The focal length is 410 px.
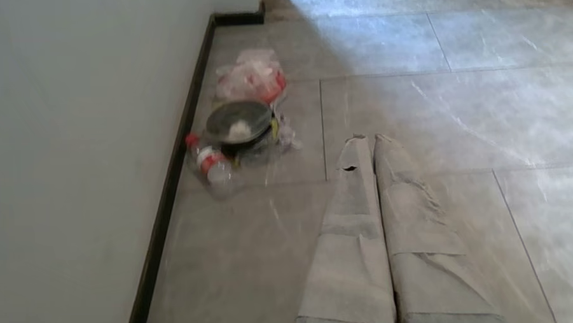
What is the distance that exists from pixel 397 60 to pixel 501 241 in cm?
69.7

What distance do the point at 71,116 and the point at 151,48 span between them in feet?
1.230

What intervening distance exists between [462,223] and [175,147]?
715 millimetres

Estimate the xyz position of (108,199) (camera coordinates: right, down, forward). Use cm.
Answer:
(-30.2, 6.5, 75.1)

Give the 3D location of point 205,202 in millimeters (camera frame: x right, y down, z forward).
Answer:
(-187, 96, 1002)

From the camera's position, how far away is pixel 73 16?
2.245ft

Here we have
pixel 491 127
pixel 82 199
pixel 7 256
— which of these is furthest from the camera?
pixel 491 127

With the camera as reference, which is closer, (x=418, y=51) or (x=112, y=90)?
(x=112, y=90)

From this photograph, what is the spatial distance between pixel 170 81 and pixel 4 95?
573 mm

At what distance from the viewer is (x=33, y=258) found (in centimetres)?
55.9

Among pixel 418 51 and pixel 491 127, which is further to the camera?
pixel 418 51

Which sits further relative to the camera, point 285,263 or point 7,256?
point 285,263

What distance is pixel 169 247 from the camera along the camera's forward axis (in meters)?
0.930

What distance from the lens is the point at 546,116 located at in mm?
1065

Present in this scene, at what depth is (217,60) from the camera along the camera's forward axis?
1.409m

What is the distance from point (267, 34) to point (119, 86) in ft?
2.580

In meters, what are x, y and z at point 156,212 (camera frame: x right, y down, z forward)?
(-0.280, 0.112, 0.940)

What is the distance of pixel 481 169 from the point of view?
0.967m

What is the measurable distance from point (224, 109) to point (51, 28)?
1.665 ft

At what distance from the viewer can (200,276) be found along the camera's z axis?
34.23 inches

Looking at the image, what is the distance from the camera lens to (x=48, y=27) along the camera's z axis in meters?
0.622

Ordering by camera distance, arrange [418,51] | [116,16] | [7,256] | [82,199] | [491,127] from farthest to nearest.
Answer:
1. [418,51]
2. [491,127]
3. [116,16]
4. [82,199]
5. [7,256]

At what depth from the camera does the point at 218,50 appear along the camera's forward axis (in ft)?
4.792
